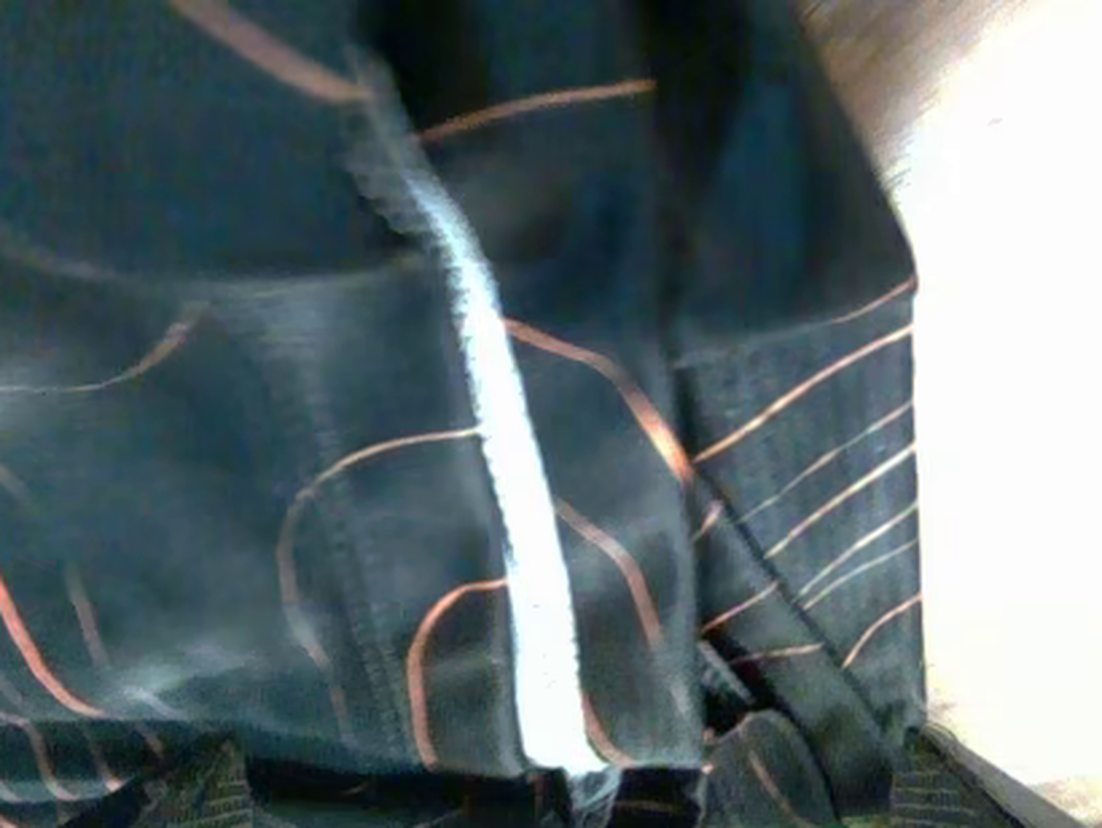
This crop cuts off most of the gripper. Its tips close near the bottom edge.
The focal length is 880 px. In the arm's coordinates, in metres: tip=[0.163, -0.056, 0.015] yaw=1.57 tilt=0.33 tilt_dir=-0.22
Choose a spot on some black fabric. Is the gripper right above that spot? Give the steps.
Black fabric: pixel (108, 525)
Going straight down, the gripper lands at: (575, 653)
Error right in the picture ≈ -0.062 m
Error up in the picture ≈ 0.008 m
Picture right, in the arm's axes = (cos(yaw), sin(yaw)) = (cos(1.57), sin(1.57)) = (0.001, 1.000)
Picture up, in the arm's axes = (-sin(yaw), cos(yaw)) = (-1.000, 0.001)
Move = error right × picture right + error up × picture up = -0.062 × (0.001, 1.000) + 0.008 × (-1.000, 0.001) = (-0.008, -0.062) m
Target = tip + move = (0.163, -0.056) + (-0.008, -0.062) = (0.155, -0.118) m
Distance to move = √((-0.008)² + (-0.062)²) = 0.063 m
Lined up (within 0.02 m)? 0.063 ≥ 0.02, so no
